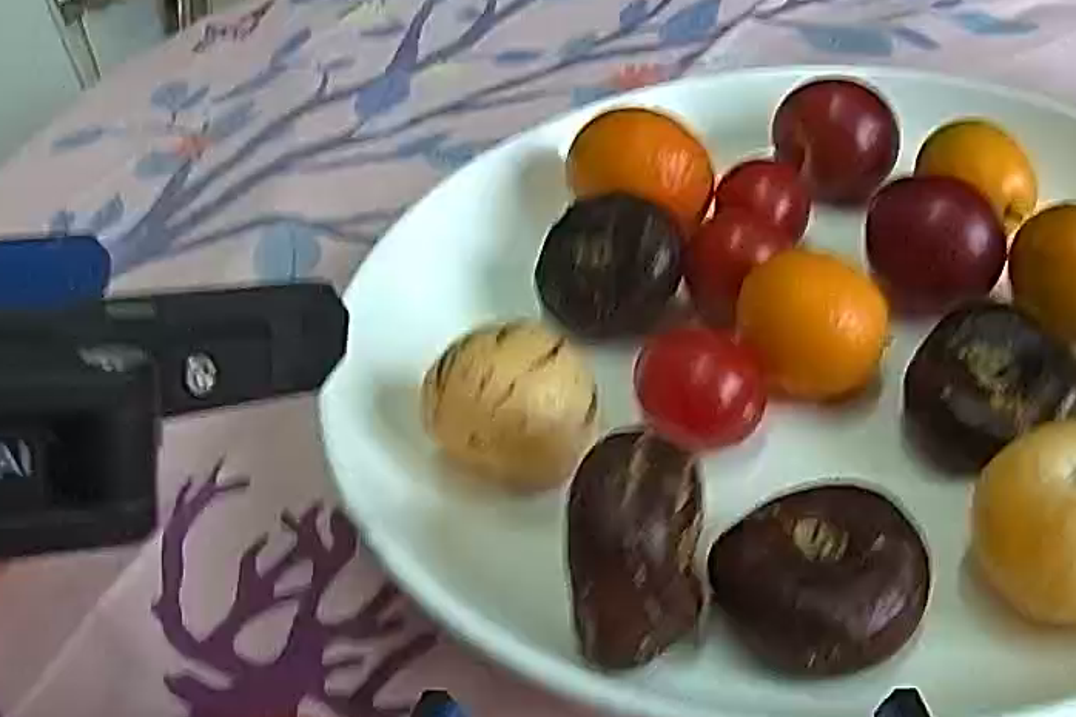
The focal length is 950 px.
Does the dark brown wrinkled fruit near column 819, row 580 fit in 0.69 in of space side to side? no
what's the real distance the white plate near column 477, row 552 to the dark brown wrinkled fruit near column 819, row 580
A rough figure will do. 3 in
